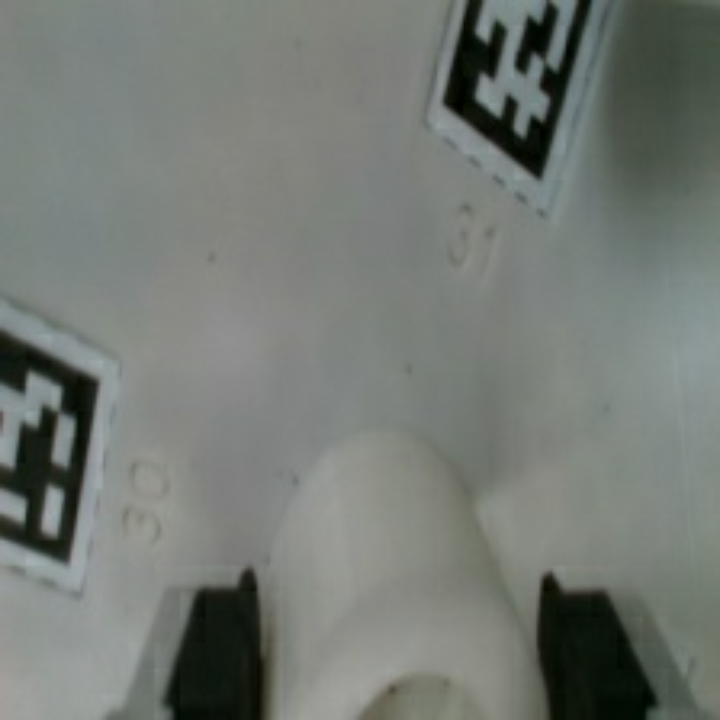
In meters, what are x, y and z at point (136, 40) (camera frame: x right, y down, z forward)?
(-0.032, -0.025, 0.072)

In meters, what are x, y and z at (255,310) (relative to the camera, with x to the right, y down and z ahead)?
(-0.018, -0.004, 0.083)

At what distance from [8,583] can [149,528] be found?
23 millimetres

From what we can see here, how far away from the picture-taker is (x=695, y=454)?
105mm

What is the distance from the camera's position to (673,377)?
101mm

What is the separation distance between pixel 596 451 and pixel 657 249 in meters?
0.02

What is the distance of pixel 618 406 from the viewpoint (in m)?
0.10

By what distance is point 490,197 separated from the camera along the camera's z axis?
87 millimetres

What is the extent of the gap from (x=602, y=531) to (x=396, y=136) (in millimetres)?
64

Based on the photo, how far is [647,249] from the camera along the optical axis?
0.09 meters

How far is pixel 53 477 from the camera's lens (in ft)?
0.27

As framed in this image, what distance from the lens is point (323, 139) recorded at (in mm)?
79

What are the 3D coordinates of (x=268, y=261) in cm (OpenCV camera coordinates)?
(-1.6, -0.8, 8.2)

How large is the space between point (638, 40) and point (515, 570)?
5.9 cm

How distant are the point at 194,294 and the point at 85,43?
0.02 metres

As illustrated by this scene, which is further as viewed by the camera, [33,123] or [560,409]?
[560,409]

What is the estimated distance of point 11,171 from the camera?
7.2 cm

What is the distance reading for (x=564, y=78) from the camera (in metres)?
0.09

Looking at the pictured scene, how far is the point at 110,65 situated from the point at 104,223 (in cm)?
1.3
